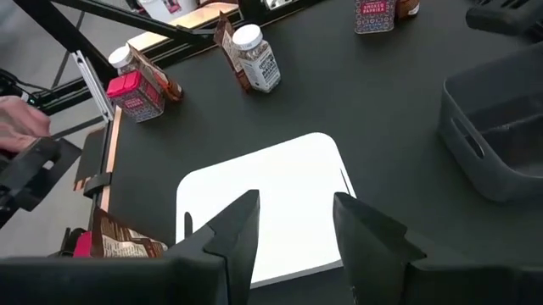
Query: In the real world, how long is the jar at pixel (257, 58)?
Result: It's 11.0cm long.
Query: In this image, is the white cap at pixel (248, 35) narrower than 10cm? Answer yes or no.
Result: Yes.
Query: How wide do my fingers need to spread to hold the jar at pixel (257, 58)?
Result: I'd put it at 5.3cm.
